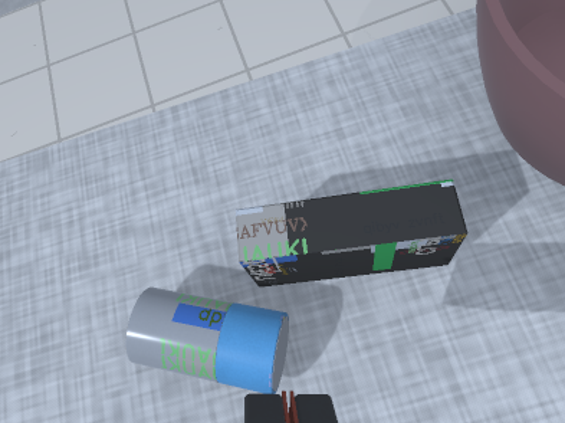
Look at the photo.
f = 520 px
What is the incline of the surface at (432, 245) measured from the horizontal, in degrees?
90

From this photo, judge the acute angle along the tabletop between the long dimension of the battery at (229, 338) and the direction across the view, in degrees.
11

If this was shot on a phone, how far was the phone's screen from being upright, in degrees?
69

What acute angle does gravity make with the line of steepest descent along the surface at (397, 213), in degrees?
90

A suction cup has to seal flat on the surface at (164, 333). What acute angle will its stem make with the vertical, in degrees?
10

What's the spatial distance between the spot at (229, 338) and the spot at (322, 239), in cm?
4.3

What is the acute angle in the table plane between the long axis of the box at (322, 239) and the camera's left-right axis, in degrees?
6

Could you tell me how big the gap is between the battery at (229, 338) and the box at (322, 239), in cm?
0.9

